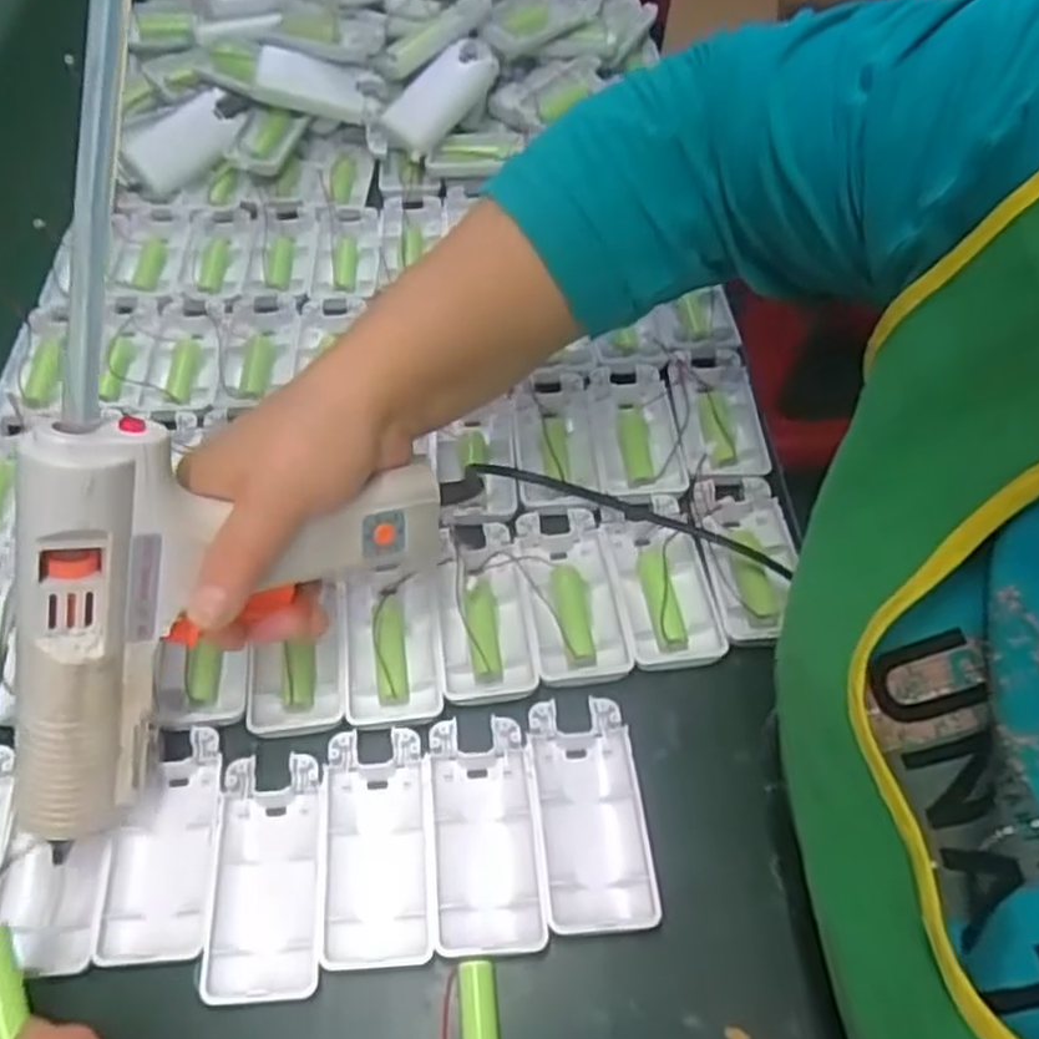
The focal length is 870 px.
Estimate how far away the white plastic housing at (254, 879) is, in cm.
36.3
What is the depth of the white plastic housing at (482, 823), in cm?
36.8
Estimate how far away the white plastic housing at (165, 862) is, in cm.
37.4
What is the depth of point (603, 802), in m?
0.36
